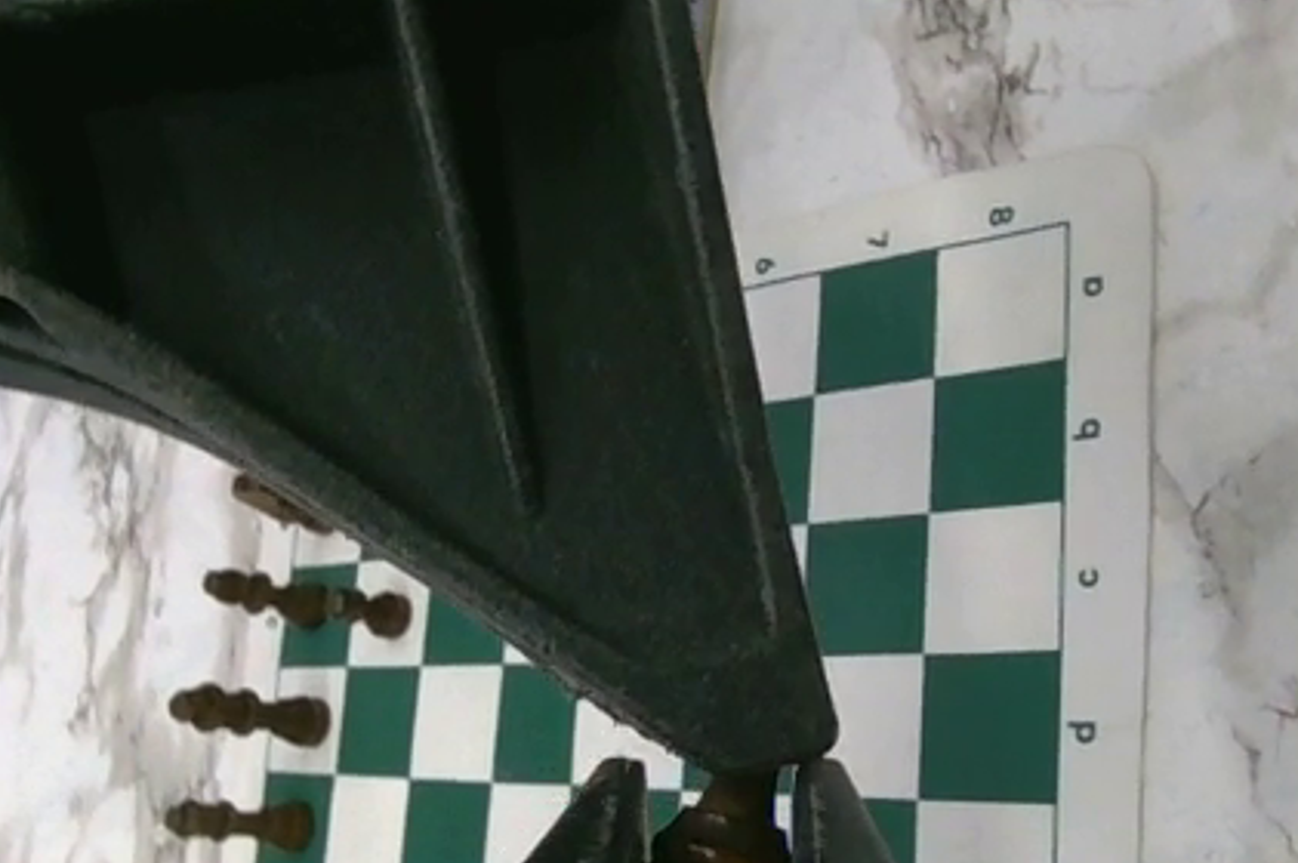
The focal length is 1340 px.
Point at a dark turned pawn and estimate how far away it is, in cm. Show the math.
Location: (208, 707)
Edge pixels: (170, 703), (332, 725)
Size in pixels = √((332 − 170)² + (725 − 703)²) = 163 px
Actual size ≈ 5.6 cm
Distance from the camera = focal length × actual size ÷ size in pixels = 1340 × 5.6 ÷ 163 = 46.0 cm
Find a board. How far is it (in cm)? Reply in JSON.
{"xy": [944, 297], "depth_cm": 35.9}
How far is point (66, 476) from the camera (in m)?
0.588
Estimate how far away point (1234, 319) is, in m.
0.316
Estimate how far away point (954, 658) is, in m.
0.339
